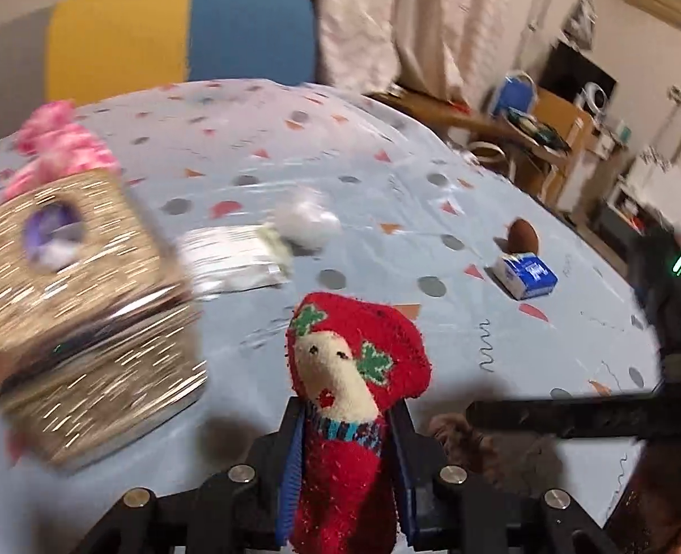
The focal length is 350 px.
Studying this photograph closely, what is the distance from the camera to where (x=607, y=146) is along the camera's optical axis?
5.198ft

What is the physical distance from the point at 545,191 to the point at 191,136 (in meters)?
1.996

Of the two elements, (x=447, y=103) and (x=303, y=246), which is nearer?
(x=303, y=246)

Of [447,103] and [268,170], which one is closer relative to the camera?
[268,170]

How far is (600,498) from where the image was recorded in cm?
17.9

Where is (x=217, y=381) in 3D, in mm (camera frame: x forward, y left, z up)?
(215, 83, -69)

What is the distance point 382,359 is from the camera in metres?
0.106

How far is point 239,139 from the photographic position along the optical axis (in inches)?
19.64

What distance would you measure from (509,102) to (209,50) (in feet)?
5.315

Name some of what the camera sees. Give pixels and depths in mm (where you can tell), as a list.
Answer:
- white packet [235,261]: 279 mm
- patterned tablecloth [377,159]: 519 mm
- white ball [306,224]: 314 mm
- fuzzy red sock [348,385]: 92 mm
- pink plush [59,142]
- glittery silver box [82,312]: 115 mm

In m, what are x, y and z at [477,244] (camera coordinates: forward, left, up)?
(0.426, -0.177, 0.045)

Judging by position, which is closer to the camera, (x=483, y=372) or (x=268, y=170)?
(x=483, y=372)

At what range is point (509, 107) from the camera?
5.374 feet

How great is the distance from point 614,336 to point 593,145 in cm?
194.3

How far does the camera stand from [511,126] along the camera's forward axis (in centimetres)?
148.0

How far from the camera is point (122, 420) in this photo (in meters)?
0.147

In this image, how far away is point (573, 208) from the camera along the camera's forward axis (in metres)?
2.036

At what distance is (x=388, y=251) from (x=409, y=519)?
0.322 metres
